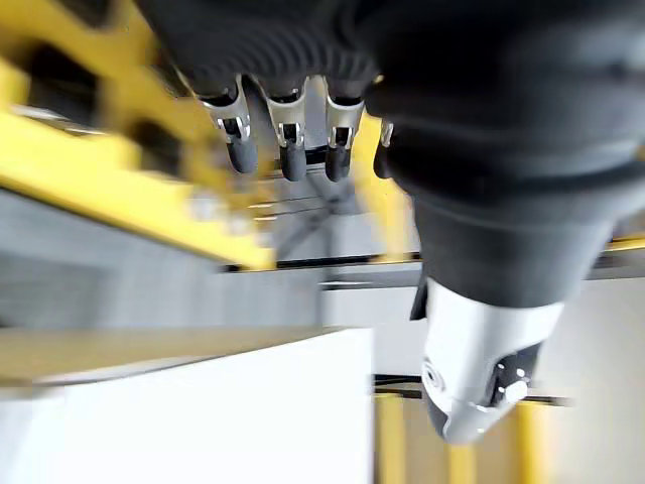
The surface at (214,38) lies at roughly 6.2 centimeters from the camera.
In camera coordinates, the surface at (213,376) has a depth of 11.6 centimeters.
Between the surface at (536,150) and the surface at (203,54), the one lying at greater depth is the surface at (203,54).
Depth-wise, of the surface at (98,422) and the surface at (243,134), the nearer is the surface at (98,422).
The surface at (546,310) sits 6.0 centimeters from the camera.
Going straight from the surface at (98,422) to the surface at (546,310) covers 10.7 centimeters.
As the crow flies, the surface at (536,150) to the surface at (214,38) is 6.4 centimeters.
